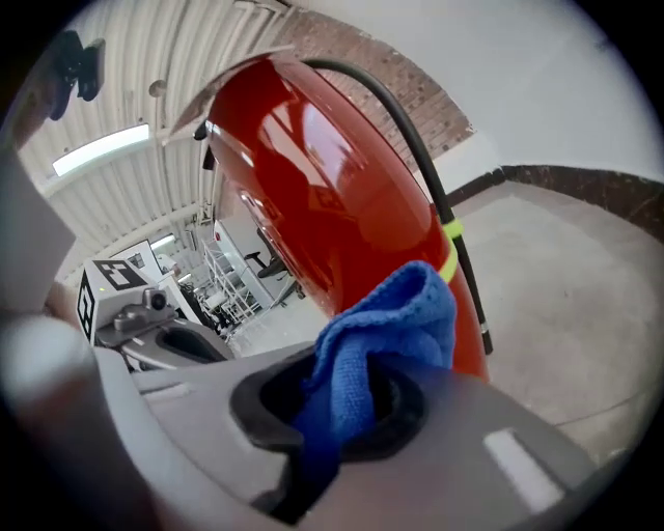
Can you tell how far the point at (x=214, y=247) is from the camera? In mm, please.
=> roughly 2838 mm
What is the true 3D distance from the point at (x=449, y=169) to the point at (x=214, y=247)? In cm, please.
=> roughly 388.5 cm
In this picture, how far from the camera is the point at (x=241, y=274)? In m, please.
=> roughly 2.179 m
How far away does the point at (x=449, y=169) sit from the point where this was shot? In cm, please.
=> roughly 80.1 cm
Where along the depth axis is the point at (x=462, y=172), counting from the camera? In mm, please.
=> roughly 759 mm
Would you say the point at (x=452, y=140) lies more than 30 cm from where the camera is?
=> yes
